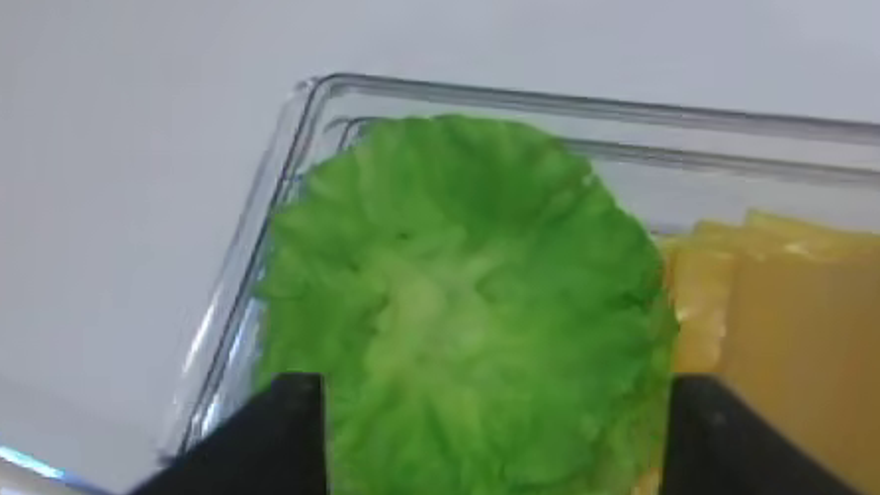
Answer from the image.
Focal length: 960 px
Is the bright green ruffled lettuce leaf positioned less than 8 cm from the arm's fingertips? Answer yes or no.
no
